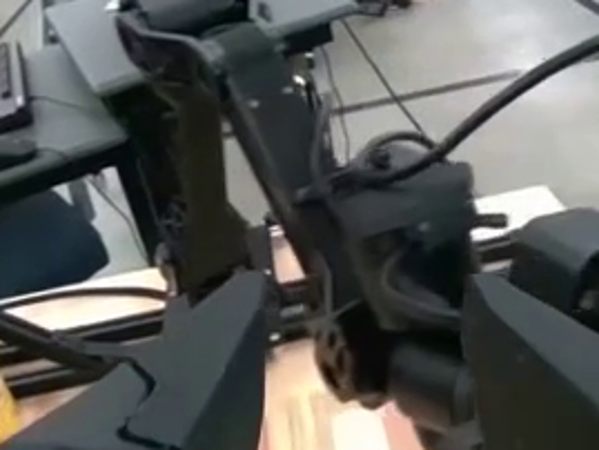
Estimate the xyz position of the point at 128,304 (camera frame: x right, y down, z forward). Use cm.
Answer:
(-19.9, 9.1, 84.8)

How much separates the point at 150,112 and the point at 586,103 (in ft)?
7.049

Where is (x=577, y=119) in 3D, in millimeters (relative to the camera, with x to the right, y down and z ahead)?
(1043, -397, 2687)

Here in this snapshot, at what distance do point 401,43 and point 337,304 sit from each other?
3355mm

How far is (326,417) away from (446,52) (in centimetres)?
295.6

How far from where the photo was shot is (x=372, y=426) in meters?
0.646

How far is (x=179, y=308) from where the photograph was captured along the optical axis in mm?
775

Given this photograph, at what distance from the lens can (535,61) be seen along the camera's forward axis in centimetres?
314.2

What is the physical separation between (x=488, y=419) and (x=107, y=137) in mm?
1067

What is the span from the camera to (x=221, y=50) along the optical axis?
40.7cm

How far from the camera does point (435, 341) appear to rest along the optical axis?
13.58 inches

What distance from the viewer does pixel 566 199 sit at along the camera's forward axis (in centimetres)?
230.7

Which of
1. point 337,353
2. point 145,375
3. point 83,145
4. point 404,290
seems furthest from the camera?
point 83,145

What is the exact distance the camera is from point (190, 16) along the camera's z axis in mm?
454

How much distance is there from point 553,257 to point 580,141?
2488 millimetres

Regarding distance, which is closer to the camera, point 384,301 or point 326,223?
point 384,301

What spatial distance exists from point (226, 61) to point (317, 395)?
381 mm

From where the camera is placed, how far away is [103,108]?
1191 millimetres

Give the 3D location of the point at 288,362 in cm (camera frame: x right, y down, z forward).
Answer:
(-1.1, 13.5, 72.9)

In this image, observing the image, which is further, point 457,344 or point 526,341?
point 457,344

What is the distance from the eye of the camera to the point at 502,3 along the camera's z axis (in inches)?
147.34

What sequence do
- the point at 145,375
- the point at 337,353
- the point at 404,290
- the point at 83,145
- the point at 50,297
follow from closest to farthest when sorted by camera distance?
the point at 145,375, the point at 404,290, the point at 337,353, the point at 50,297, the point at 83,145

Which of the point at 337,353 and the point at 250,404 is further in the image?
the point at 337,353
